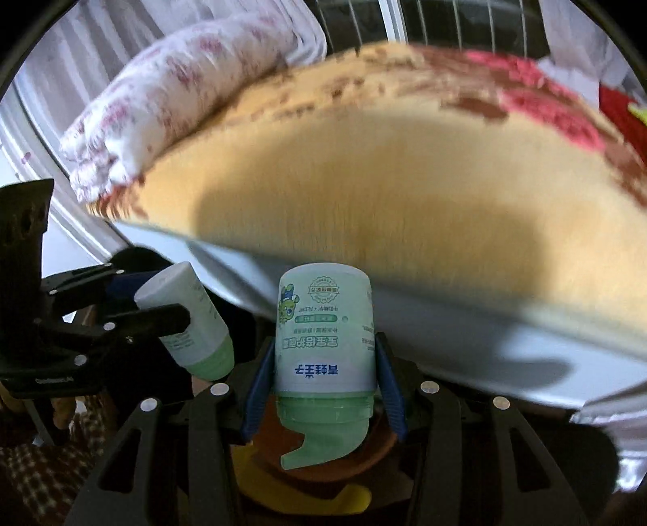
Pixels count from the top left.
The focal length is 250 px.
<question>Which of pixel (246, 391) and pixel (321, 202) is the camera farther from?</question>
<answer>pixel (321, 202)</answer>
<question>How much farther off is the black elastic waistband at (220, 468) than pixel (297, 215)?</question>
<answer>black elastic waistband not found</answer>
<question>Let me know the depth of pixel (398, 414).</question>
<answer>7.0 centimetres</answer>
